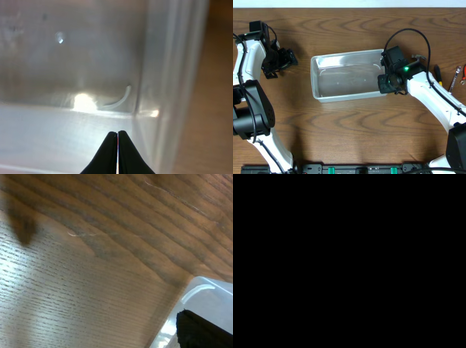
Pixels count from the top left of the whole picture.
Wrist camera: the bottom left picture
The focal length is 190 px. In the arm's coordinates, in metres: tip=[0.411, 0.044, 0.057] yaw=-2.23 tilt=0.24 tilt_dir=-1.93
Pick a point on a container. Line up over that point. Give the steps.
Container: at (230, 308)
Going straight down, the gripper lands at: (73, 264)
Offset right in the image: about 0.186 m
Offset up in the image: about -0.076 m
Image right, in the arm's axes = (cos(yaw), sin(yaw)) = (cos(-2.23), sin(-2.23)) = (-0.612, -0.790)
Image up, in the arm's axes = (-sin(yaw), cos(yaw)) = (0.790, -0.612)
Move = offset right * image right + offset up * image up = 0.186 * (-0.612, -0.790) + (-0.076) * (0.790, -0.612) = (-0.174, -0.100) m
New position = tip + move = (0.411, 0.044) + (-0.174, -0.100) = (0.237, -0.056) m
Distance to move = sqrt((-0.174)^2 + (-0.100)^2) = 0.201 m
Lined up to begin with (within 0.02 m)? 0.201 >= 0.02, so no
